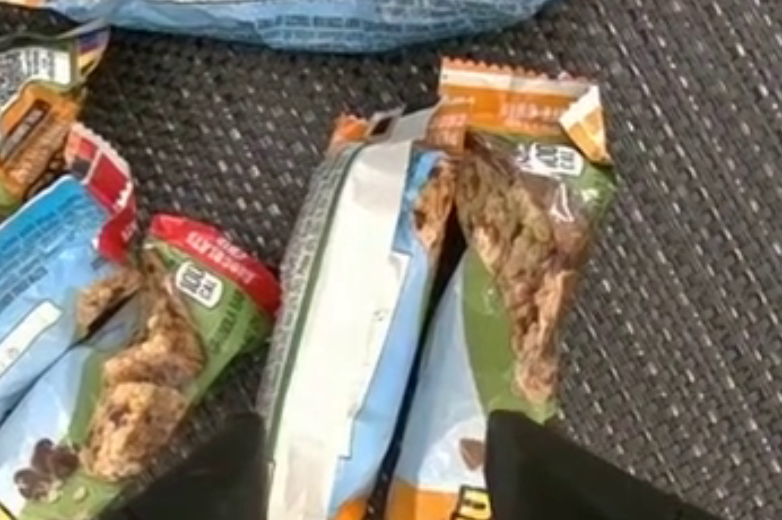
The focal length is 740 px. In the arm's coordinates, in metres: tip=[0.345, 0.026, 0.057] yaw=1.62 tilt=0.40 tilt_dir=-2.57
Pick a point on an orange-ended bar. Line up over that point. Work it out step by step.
Orange-ended bar: pixel (498, 308)
Going straight down, the gripper lands at: (420, 410)
Offset right in the picture ≈ 0.016 m
Offset up in the picture ≈ 0.022 m
Picture right, in the arm's axes = (cos(yaw), sin(yaw)) = (cos(1.62), sin(1.62)) = (-0.049, 0.999)
Picture up, in the arm's axes = (-sin(yaw), cos(yaw)) = (-0.999, -0.049)
Move = offset right × picture right + offset up × picture up = 0.016 × (-0.049, 0.999) + 0.022 × (-0.999, -0.049) = (-0.023, 0.015) m
Goal = tip + move = (0.345, 0.026) + (-0.023, 0.015) = (0.322, 0.041) m
Length of the move = √((-0.023)² + 0.015²) = 0.027 m
Lined up before moving (within 0.02 m)? 0.027 ≥ 0.02, so no
